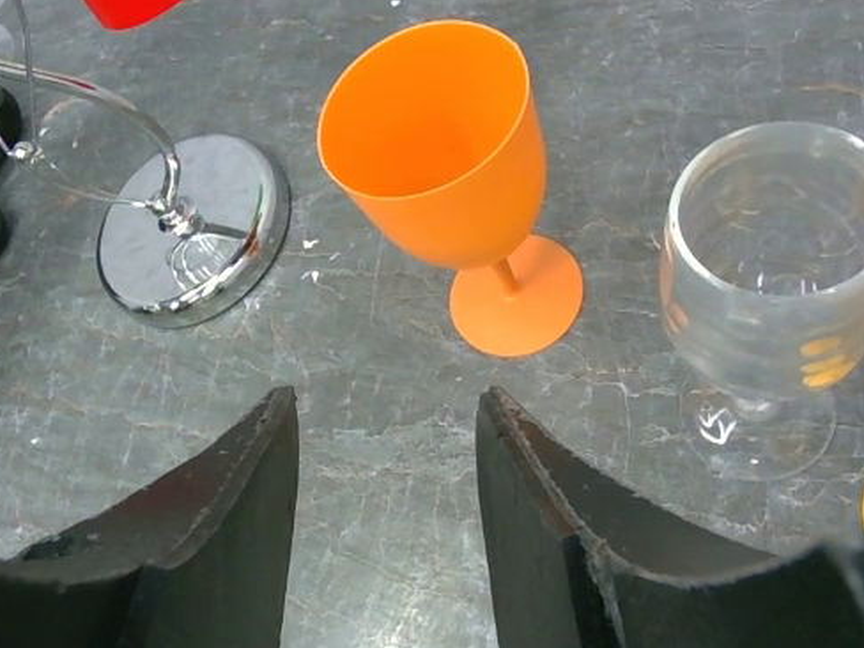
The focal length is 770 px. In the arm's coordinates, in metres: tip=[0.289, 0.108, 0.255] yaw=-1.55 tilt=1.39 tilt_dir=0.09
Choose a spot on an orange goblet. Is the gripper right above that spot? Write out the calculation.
Orange goblet: pixel (432, 138)
Where the gripper would land: (575, 582)
Offset right in the image ≈ -0.026 m
Offset up in the image ≈ 0.173 m
Image right, in the arm's axes = (cos(yaw), sin(yaw)) = (cos(-1.55), sin(-1.55)) = (0.021, -1.000)
Image up, in the arm's axes = (-sin(yaw), cos(yaw)) = (1.000, 0.021)
Move = offset right × image right + offset up × image up = -0.026 × (0.021, -1.000) + 0.173 × (1.000, 0.021) = (0.172, 0.030) m
Target = tip + move = (0.289, 0.108) + (0.172, 0.030) = (0.461, 0.138) m
Distance to move = √(0.172² + 0.030²) = 0.175 m
Lined up (within 0.02 m)? 0.175 ≥ 0.02, so no
